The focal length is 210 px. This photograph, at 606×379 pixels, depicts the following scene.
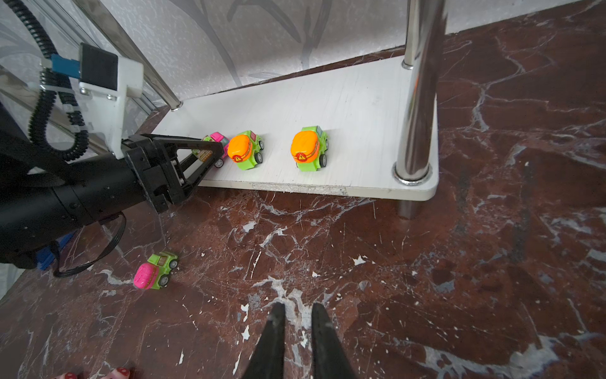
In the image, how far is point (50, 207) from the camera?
182 mm

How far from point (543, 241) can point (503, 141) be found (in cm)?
11.1

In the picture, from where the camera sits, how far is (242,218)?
0.320 m

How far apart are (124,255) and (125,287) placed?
0.064 metres

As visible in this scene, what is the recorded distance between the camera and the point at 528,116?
9.69 inches

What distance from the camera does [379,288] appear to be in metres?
0.209

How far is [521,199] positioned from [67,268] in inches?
27.74

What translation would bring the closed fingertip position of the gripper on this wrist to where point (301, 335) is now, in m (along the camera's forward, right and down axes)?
(0.117, 0.008, 0.083)

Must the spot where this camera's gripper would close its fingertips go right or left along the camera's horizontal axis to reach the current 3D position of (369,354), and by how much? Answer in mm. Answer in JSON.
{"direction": "right", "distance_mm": 66}

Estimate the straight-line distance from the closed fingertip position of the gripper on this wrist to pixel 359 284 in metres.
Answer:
0.144

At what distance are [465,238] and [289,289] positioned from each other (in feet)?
0.600

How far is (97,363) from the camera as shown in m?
0.278

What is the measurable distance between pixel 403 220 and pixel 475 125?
0.151 m

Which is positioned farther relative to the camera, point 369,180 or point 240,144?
point 240,144

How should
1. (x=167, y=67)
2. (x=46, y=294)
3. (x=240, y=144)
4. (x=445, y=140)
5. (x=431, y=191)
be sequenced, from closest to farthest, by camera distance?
(x=431, y=191) → (x=240, y=144) → (x=445, y=140) → (x=46, y=294) → (x=167, y=67)

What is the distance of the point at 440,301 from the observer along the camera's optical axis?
0.187 meters

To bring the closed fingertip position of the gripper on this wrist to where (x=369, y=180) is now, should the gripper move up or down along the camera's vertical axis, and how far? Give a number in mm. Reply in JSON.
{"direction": "up", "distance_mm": 59}

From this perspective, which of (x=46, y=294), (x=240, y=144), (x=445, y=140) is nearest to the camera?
(x=240, y=144)

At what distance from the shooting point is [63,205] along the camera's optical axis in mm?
187

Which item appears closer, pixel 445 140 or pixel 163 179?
pixel 163 179

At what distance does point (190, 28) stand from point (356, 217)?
0.582m

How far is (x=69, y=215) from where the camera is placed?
0.627 feet

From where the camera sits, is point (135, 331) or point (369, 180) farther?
point (135, 331)

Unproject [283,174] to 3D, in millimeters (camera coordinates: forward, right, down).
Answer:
(244, -13, -18)

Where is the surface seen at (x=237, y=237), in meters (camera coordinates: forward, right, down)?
(0.304, -0.082, 0.063)

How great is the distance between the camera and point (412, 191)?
0.183 meters

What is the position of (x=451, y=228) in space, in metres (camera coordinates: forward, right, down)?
(0.213, 0.156, 0.035)
